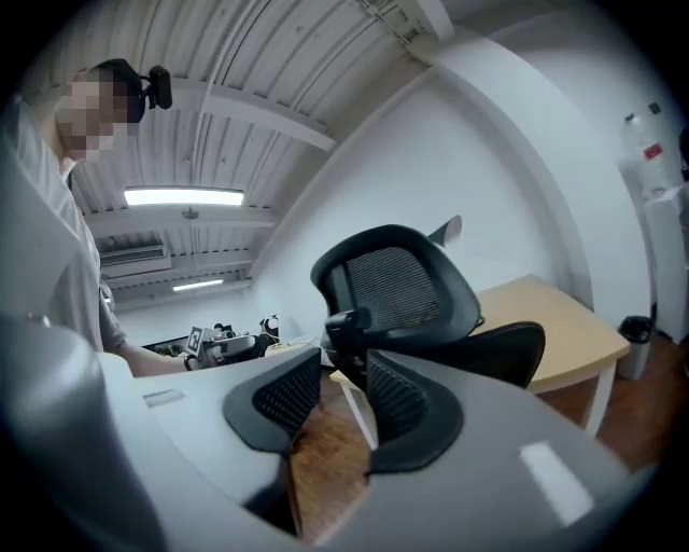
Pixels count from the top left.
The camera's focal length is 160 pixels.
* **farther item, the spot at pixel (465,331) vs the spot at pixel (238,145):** the spot at pixel (238,145)
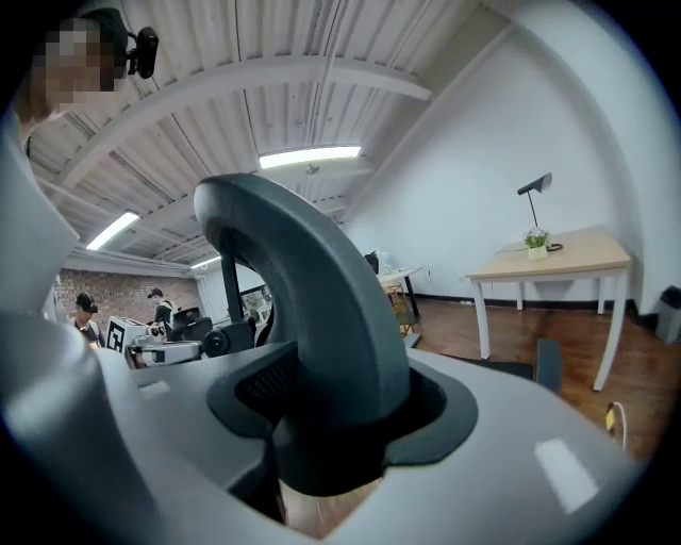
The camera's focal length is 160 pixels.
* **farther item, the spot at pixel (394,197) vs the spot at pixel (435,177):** the spot at pixel (394,197)
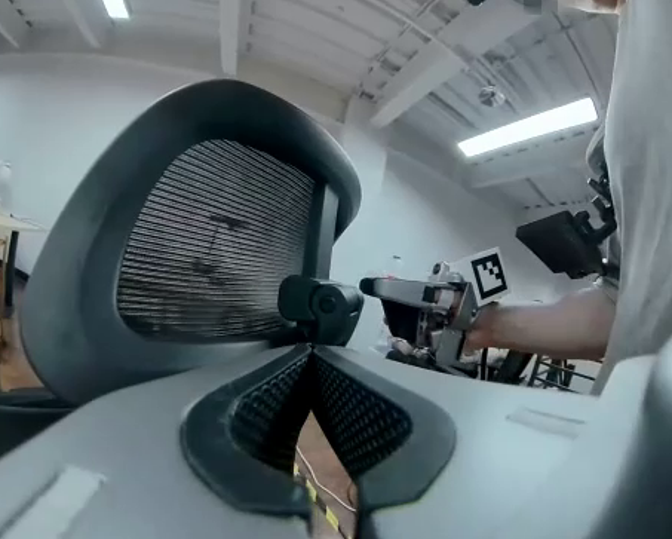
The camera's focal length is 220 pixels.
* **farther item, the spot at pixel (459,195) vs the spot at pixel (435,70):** the spot at pixel (459,195)
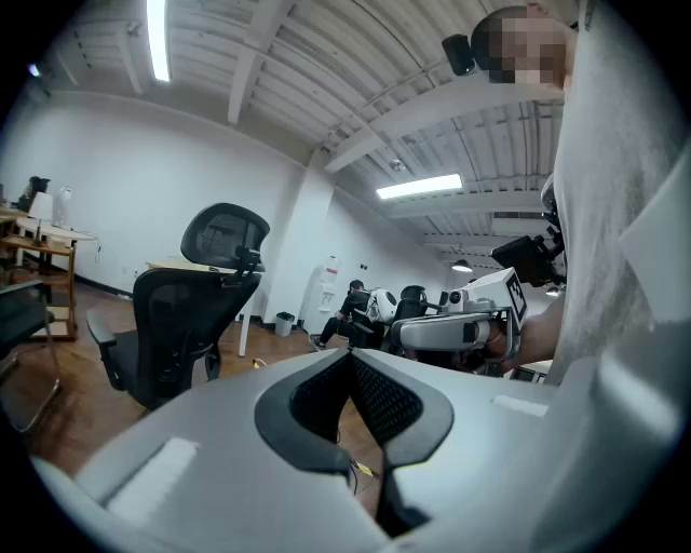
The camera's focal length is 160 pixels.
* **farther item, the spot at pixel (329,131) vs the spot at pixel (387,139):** the spot at pixel (329,131)
